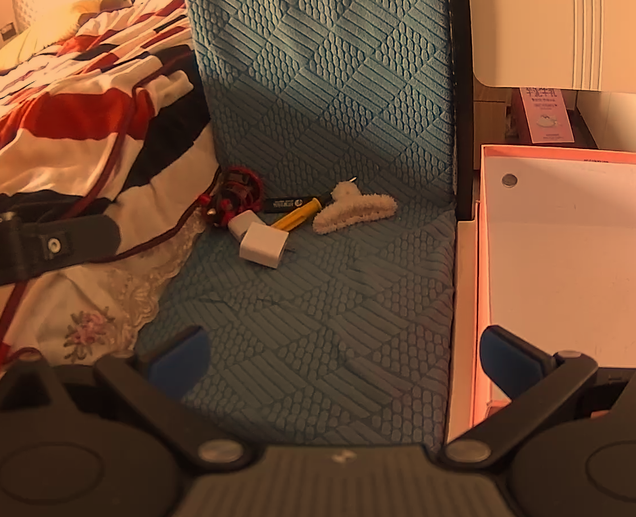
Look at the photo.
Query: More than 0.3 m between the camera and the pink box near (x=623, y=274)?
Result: yes
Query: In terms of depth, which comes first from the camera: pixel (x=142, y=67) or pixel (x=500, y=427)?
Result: pixel (x=500, y=427)
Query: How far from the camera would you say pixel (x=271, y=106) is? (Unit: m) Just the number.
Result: 0.560
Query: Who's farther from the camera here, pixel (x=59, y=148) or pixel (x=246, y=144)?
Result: pixel (x=246, y=144)
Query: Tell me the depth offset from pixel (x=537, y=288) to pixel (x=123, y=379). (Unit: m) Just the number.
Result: -0.359
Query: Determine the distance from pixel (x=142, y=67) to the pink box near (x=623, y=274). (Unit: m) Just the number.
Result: 0.730
